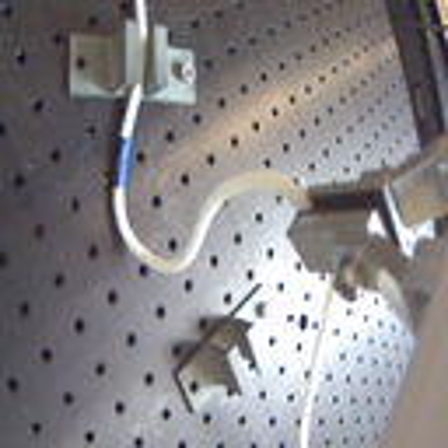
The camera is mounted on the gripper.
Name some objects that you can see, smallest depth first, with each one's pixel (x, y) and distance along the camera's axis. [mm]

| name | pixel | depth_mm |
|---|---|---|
| metal bracket | [99, 64] | 211 |
| white cable | [131, 117] | 220 |
| metal bracket | [225, 358] | 246 |

